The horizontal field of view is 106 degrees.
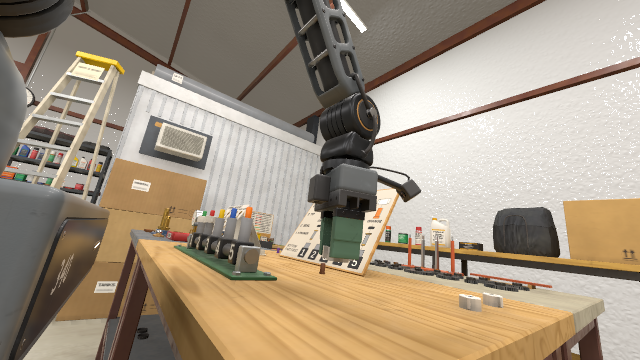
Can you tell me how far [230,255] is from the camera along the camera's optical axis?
0.447m

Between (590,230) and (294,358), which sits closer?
(294,358)

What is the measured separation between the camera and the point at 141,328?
5.074ft

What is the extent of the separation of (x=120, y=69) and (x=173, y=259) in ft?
12.115

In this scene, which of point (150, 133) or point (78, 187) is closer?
point (150, 133)

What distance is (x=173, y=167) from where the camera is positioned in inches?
144.61

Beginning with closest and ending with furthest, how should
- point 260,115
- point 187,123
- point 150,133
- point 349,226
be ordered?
1. point 349,226
2. point 150,133
3. point 187,123
4. point 260,115

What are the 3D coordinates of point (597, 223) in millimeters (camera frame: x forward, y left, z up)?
(1658, -1893, -297)

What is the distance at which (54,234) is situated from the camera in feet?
0.321

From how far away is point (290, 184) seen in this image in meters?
4.915

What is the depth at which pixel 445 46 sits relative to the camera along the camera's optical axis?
3813 millimetres

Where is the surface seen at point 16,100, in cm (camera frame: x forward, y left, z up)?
(15.5, 19.3, 5.1)

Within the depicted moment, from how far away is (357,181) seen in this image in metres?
0.304

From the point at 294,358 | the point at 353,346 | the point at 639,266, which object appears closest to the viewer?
the point at 294,358

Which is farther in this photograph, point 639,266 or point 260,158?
point 260,158

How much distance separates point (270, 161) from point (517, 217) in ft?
12.477

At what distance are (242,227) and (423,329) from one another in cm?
33.6

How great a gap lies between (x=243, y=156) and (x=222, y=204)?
36.40 inches

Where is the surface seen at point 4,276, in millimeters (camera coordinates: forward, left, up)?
(83, 108, -33)

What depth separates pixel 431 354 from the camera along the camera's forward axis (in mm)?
182

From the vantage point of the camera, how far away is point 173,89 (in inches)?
148.31

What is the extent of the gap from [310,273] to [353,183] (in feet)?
1.121

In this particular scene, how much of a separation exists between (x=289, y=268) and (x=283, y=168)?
434.6 cm
